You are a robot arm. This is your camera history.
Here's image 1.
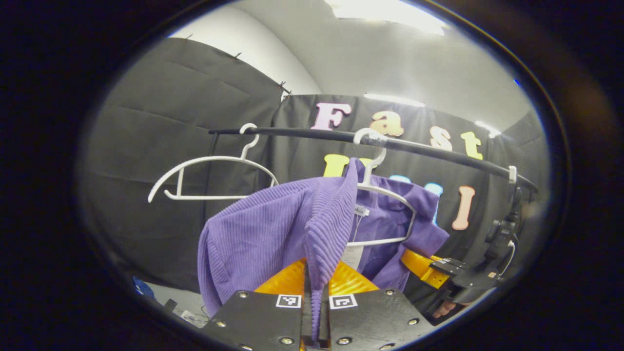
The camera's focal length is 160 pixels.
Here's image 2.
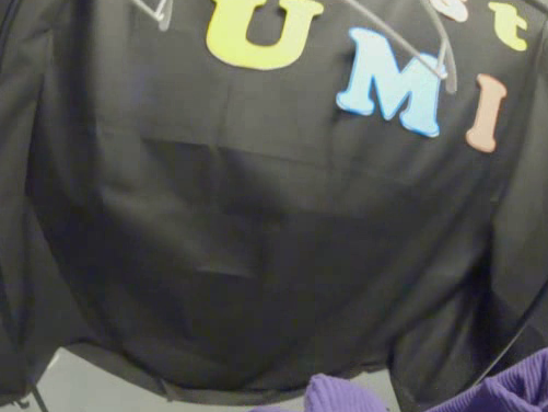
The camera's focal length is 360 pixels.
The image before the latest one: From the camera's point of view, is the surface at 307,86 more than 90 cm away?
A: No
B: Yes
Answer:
B
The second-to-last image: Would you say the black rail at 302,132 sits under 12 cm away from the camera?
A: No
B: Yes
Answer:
A
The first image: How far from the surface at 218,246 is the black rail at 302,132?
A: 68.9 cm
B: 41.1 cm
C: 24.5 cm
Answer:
C
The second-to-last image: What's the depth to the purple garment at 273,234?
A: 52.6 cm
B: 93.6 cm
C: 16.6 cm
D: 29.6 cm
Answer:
C
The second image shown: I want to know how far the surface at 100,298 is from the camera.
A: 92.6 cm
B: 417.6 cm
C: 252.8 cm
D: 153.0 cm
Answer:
A
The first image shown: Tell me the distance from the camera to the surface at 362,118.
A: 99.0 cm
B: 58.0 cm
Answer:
A
